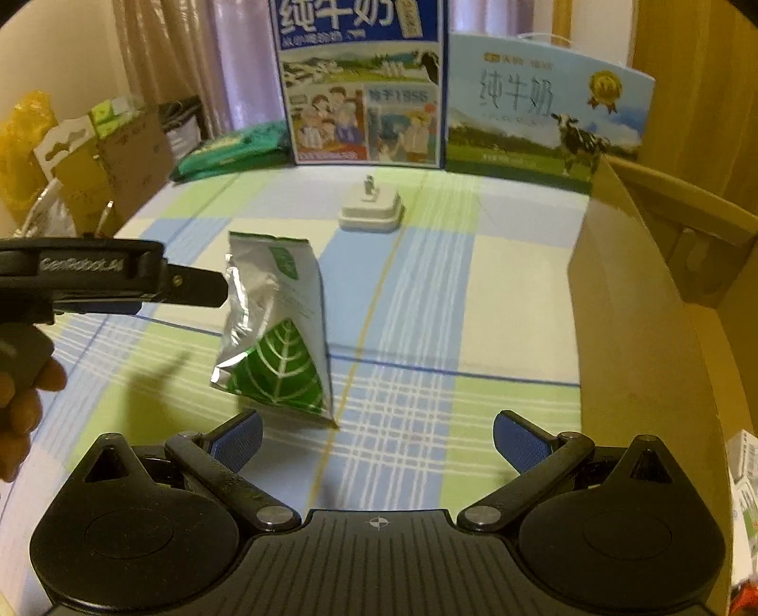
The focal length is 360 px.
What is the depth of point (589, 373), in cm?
21.9
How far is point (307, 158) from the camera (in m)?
0.479
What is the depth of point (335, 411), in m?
0.238
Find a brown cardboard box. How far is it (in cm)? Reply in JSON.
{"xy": [630, 341], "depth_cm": 15.8}
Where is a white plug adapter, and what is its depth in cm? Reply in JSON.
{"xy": [371, 213], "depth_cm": 35.4}
